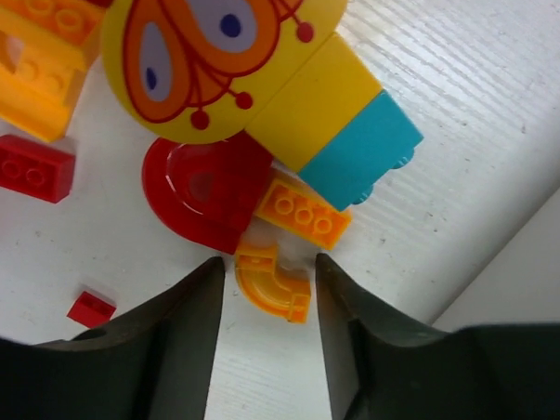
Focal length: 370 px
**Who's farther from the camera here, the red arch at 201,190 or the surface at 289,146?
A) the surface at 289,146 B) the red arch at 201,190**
B) the red arch at 201,190

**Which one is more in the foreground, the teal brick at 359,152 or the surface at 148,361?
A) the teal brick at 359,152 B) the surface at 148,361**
B) the surface at 148,361

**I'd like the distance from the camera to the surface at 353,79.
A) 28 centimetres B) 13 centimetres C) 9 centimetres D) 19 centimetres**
C) 9 centimetres

